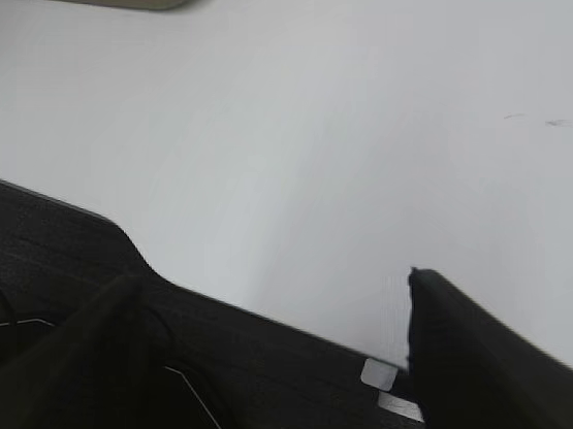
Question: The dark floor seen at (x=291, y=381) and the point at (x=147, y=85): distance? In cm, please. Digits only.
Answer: 86.6

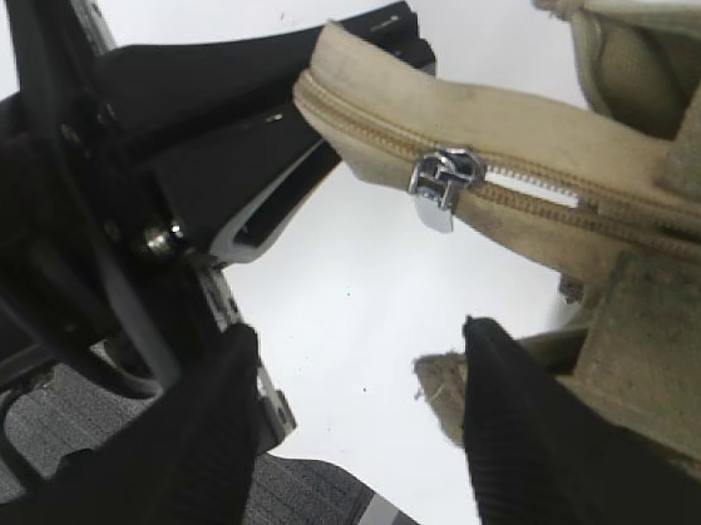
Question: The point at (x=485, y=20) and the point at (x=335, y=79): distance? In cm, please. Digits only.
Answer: 25.3

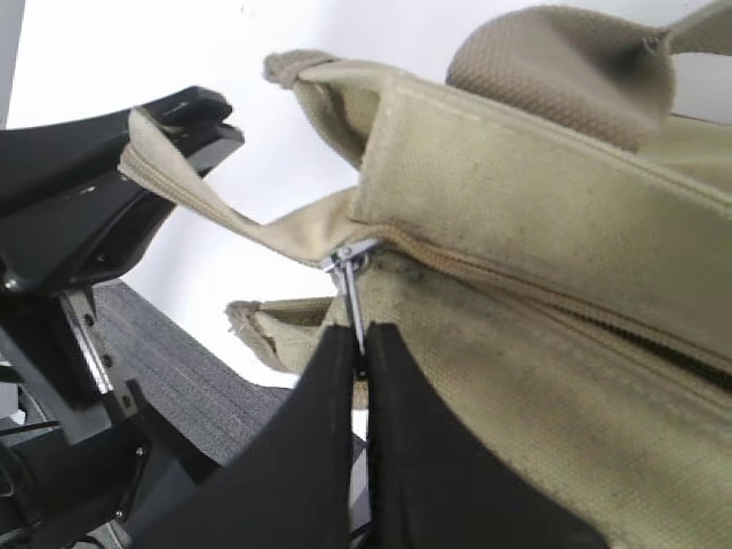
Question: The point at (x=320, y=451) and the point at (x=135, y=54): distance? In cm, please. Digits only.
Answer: 52.2

